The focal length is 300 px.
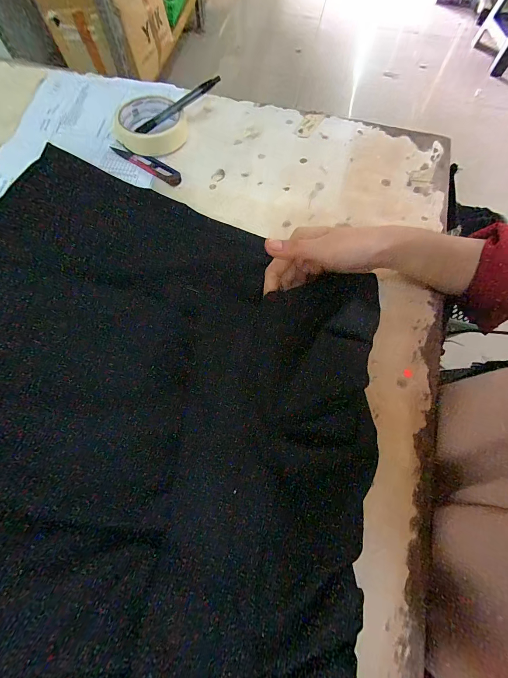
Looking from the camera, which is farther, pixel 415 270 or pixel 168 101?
pixel 168 101

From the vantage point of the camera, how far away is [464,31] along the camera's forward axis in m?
1.84

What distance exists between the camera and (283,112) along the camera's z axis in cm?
43.5

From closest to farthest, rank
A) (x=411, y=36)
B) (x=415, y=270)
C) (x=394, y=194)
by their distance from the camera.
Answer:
(x=415, y=270) → (x=394, y=194) → (x=411, y=36)

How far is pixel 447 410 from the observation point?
0.29 m

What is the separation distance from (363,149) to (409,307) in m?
0.24

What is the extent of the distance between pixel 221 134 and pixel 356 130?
7.53 inches

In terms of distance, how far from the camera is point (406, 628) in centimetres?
24.2

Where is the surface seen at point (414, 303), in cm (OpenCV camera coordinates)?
(18.0, -4.0, 33.8)

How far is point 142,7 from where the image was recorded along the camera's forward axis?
119.2 centimetres

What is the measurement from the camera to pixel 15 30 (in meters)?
1.12

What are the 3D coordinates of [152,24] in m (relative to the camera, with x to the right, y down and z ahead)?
(-0.425, -1.313, 1.255)

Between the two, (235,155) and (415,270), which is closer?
(415,270)

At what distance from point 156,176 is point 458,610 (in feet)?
1.69

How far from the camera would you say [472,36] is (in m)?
1.66

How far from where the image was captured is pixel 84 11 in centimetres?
107.8

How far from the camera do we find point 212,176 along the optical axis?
396 mm

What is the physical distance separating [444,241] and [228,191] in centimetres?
25.6

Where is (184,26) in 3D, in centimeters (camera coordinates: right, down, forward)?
(-38.3, -171.7, 165.0)

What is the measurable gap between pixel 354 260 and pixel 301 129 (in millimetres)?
274

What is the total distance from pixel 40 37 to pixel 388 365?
1.73 meters

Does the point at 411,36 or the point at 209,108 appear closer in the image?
the point at 209,108

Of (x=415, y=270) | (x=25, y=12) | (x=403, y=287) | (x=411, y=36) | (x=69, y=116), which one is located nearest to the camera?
(x=415, y=270)
